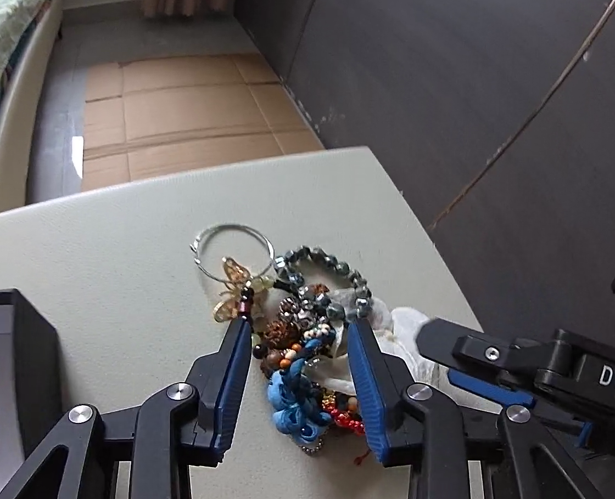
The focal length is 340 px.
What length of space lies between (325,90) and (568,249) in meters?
0.750

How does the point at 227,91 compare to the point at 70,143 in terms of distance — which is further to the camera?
the point at 227,91

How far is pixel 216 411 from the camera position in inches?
2.92

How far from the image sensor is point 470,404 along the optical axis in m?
0.201

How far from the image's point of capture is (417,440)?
0.063m

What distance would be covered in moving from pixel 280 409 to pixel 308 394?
16 millimetres

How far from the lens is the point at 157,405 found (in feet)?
0.238

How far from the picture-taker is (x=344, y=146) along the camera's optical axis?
2.935ft

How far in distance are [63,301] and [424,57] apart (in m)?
0.712

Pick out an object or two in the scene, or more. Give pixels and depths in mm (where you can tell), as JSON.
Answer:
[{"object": "dark wardrobe wall", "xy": [459, 24], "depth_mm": 484}, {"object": "grey bead bracelet", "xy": [339, 270]}, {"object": "pale table", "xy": [102, 254], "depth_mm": 184}, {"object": "silver hoop", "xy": [234, 251]}]

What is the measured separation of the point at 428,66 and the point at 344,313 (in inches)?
24.09

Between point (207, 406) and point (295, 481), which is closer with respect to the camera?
point (207, 406)

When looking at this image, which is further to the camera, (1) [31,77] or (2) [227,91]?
(2) [227,91]

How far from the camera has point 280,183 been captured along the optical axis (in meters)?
0.255

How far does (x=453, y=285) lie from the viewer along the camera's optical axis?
0.252m

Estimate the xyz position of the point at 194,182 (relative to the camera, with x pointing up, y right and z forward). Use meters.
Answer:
(0.049, -0.082, 0.233)

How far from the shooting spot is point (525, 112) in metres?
0.440

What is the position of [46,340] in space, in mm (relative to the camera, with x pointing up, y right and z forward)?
(-48, -133, 130)
